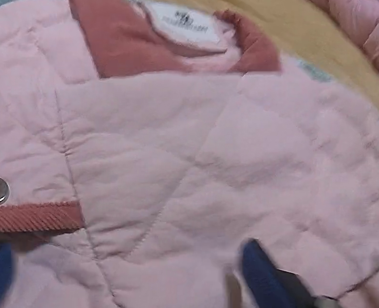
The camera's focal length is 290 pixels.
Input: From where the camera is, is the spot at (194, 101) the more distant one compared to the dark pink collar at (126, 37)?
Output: No
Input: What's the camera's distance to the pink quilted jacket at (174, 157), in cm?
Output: Roughly 14.7 cm
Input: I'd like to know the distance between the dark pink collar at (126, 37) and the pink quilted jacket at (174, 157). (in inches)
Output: Roughly 5.1 in
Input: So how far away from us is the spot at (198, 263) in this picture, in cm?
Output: Roughly 11.8 cm
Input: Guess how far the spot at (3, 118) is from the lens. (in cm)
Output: Roughly 12.5 cm
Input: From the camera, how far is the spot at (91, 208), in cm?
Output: Roughly 11.5 cm
